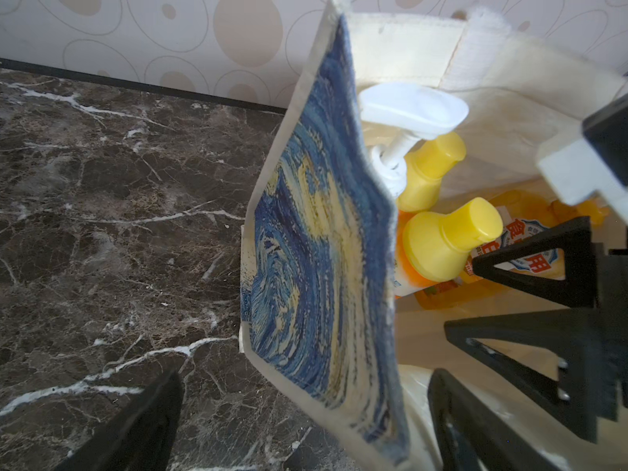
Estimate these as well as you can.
(1) Is the yellow cap located at column 473, row 226 positioned less than 6.1 cm from the arm's fingertips?
A. No
B. Yes
Solution: A. No
